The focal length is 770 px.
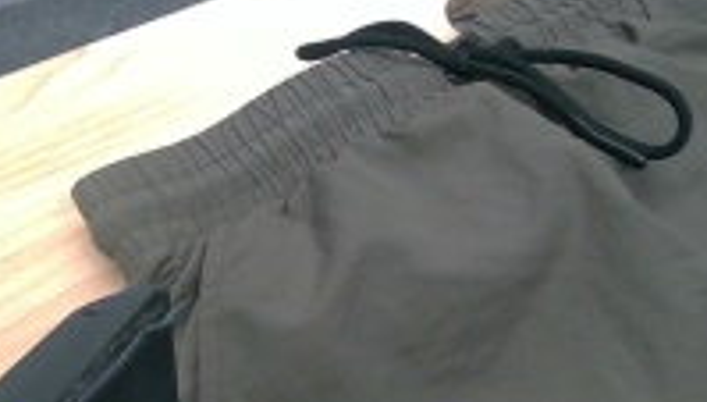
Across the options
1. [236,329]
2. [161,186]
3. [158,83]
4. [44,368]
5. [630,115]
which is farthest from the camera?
[158,83]

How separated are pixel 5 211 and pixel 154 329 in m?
0.243

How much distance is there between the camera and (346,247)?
25.6cm

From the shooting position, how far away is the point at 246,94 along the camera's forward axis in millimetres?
351

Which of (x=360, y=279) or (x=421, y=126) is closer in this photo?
(x=360, y=279)

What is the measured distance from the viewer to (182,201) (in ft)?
0.932

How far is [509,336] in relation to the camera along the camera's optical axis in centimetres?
25.9

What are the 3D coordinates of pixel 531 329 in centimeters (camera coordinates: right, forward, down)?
(6.1, 26.0, 4.4)

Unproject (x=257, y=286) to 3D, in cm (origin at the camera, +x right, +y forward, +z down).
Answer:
(-3.1, 25.3, 2.8)

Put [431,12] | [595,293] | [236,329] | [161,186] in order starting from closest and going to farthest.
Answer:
[236,329]
[595,293]
[161,186]
[431,12]

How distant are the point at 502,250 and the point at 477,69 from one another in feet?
0.272

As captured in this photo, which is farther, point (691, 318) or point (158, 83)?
point (158, 83)

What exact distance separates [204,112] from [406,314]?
143 millimetres

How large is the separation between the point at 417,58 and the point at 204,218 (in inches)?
4.32

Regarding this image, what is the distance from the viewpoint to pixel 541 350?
25.8 centimetres

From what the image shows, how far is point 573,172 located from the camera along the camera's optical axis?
27.6 cm

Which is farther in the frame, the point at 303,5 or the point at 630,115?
the point at 303,5

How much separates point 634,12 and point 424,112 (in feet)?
0.441

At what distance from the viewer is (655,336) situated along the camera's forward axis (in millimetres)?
261

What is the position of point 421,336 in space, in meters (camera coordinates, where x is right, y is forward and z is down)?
(0.023, 0.253, 0.045)

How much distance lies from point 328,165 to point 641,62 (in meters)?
0.142

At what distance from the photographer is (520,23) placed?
36.0 centimetres

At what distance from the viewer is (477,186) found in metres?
0.275
